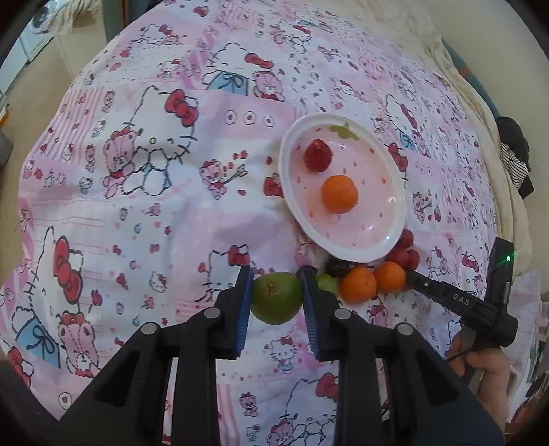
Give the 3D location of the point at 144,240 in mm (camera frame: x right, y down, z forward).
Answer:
(-111, 17, 154)

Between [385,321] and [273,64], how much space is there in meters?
0.397

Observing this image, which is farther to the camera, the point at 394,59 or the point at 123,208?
the point at 394,59

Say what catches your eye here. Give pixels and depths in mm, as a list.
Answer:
- strawberry [318, 156]: 227 mm
- dark grape [338, 268]: 216 mm
- orange [339, 194]: 219 mm
- pink cartoon-print bedspread [154, 213]: 160 mm
- white plate [282, 165]: 212 mm

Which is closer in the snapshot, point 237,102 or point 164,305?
point 164,305

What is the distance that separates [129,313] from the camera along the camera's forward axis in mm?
138

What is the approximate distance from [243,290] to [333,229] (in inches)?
6.72

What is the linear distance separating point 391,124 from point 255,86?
260mm

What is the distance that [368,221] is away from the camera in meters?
0.268

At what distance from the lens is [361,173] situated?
0.283 meters

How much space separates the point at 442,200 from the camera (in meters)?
0.319

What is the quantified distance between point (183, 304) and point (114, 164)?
15.5 cm

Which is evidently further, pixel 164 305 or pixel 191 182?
pixel 191 182

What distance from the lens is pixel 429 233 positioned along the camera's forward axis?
295mm

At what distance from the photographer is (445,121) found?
1.429 feet

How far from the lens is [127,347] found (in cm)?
5.3

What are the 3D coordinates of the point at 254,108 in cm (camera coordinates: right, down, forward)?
(-2.6, -13.2, 22.6)

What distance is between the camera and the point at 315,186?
0.823ft
